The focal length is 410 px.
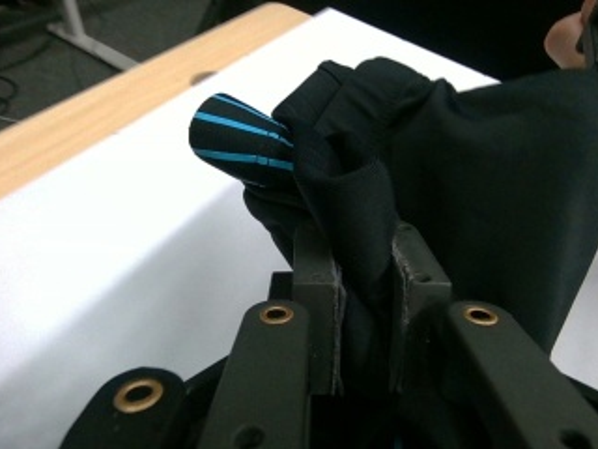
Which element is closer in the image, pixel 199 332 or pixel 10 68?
pixel 199 332

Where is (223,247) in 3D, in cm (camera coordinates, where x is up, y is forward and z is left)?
(-1.8, 31.9, 5.8)

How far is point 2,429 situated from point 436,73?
1.781ft

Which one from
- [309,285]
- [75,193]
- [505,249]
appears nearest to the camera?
[309,285]

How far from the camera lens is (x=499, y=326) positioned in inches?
2.72

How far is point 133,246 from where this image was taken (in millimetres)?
311

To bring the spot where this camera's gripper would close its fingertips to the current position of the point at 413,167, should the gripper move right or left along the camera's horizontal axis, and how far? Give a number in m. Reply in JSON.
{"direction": "right", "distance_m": 0.031}

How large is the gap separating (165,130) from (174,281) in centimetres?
16.7

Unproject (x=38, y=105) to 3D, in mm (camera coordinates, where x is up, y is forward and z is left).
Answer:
(397, 1389, 870)

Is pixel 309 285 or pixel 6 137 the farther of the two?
pixel 6 137

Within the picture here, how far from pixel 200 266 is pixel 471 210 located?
219mm

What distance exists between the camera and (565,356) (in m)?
0.294

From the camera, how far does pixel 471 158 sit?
0.140 metres

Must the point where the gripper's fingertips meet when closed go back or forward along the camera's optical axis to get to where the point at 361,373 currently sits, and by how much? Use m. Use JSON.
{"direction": "back", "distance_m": 0.026}

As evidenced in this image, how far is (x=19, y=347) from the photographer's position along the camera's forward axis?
257mm

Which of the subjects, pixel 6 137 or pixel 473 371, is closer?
pixel 473 371

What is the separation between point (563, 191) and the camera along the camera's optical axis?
0.113 metres

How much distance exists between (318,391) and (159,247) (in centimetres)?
25.5

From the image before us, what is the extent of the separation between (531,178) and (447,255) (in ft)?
0.121

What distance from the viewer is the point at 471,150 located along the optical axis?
14.0 cm

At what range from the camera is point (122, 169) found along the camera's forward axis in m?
0.357

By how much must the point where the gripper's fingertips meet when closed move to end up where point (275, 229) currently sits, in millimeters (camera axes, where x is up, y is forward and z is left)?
(6, 13, 22)

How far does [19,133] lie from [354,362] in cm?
43.1

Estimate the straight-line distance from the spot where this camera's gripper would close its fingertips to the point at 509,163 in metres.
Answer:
0.061

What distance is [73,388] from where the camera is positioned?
24.6 centimetres

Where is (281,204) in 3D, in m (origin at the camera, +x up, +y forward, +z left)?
(0.006, 0.122, 0.005)

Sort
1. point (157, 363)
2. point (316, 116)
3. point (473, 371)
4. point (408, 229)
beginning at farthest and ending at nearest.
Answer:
point (157, 363), point (316, 116), point (408, 229), point (473, 371)
